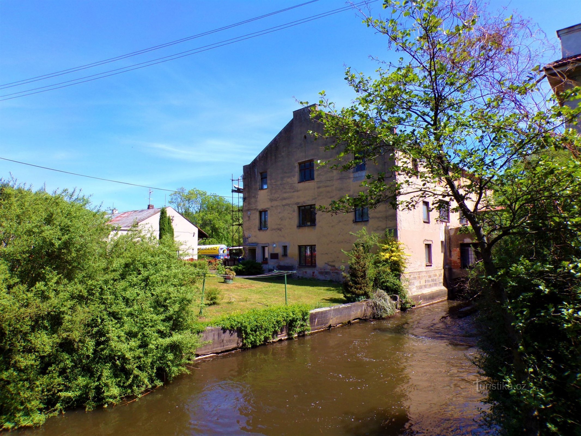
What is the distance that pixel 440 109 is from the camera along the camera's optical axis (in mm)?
4715

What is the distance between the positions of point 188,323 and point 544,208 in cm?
738

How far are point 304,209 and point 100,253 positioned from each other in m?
17.0

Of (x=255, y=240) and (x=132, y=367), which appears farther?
(x=255, y=240)

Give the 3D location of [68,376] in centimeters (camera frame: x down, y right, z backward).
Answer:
(302, -424, -652)

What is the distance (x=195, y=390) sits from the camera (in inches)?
305

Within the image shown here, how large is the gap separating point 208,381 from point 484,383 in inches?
242

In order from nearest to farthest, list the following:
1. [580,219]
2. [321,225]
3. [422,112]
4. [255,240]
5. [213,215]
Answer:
[580,219]
[422,112]
[321,225]
[255,240]
[213,215]

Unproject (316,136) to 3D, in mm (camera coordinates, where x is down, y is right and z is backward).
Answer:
(-1440, 450, -6012)

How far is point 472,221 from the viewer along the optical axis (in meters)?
4.30

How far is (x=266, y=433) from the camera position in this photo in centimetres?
611

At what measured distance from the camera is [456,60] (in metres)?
4.51

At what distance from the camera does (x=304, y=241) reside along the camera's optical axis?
23406 mm

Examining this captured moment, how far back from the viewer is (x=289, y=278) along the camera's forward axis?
23.5 meters

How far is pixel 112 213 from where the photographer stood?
8617 millimetres

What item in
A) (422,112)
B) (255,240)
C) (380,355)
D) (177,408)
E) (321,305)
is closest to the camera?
(422,112)

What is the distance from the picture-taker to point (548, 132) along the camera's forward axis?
3.62m

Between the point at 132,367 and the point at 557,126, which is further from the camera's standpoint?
the point at 132,367

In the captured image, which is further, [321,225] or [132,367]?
[321,225]

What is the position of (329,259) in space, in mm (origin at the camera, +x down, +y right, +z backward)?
(2670, 2539, -21969)

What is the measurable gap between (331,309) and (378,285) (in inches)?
178

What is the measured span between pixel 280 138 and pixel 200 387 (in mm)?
20210

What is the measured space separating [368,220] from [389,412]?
1452 centimetres
